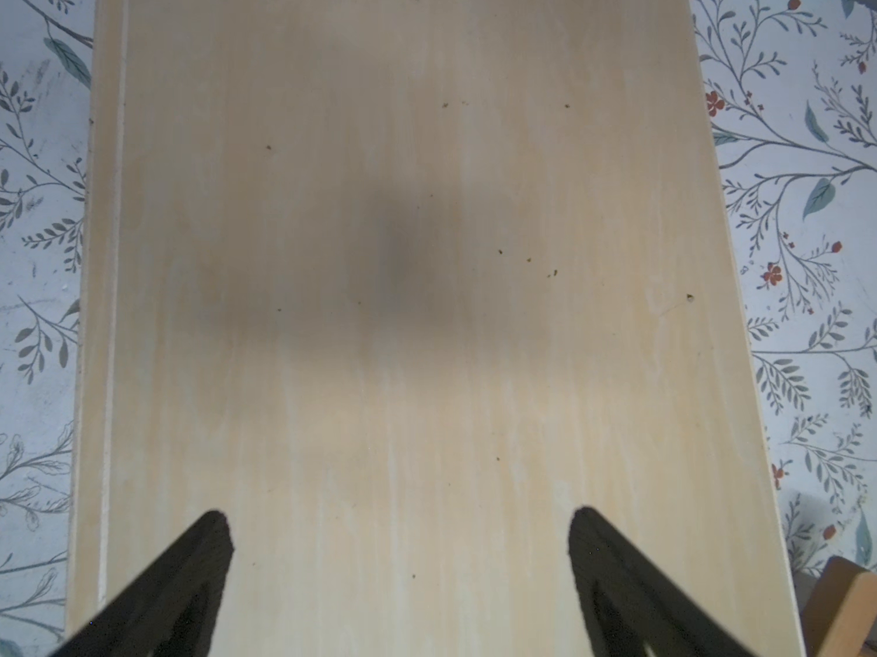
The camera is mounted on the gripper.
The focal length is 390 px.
Relative to the jaws and in their own frame, the board at (x=414, y=337) is 0.8 centimeters right, 0.0 centimeters up and 8.4 centimeters forward.
